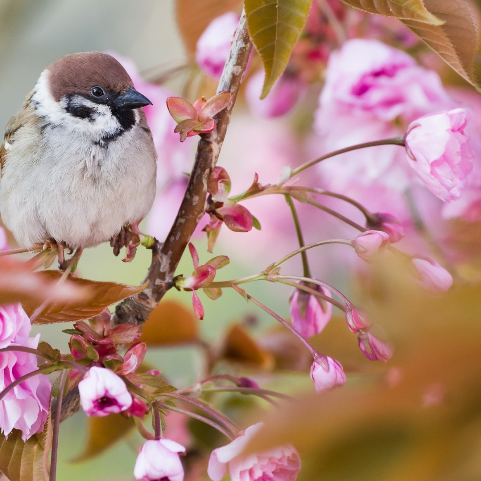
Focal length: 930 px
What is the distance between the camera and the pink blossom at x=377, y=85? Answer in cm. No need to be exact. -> 40 cm
